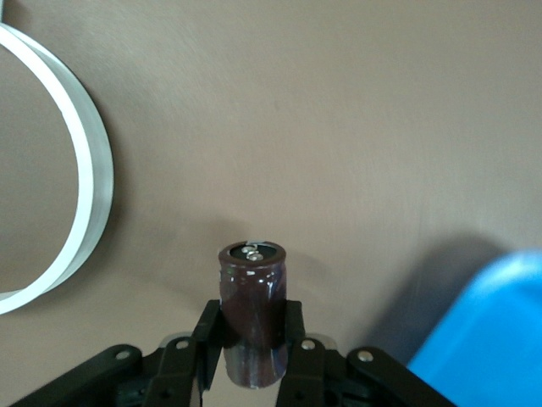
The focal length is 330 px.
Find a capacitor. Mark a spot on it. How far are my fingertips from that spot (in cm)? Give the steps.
Where the fingertips would meet: at (253, 331), depth ≈ 16.4 cm
Capacitor: at (253, 309), depth ≈ 13.3 cm
Ahead = object depth - fingertip depth = 13.3 - 16.4 = -3.1 cm
Right of the fingertips ≈ 0.2 cm
Down from the fingertips ≈ -2.0 cm
Straight-line distance = √(ahead² + right² + down²) = √((-3.1)² + 0.2² + (-2.0)²) = 3.7 cm
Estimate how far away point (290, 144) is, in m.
0.186
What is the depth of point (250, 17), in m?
0.177
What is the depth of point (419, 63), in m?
0.180
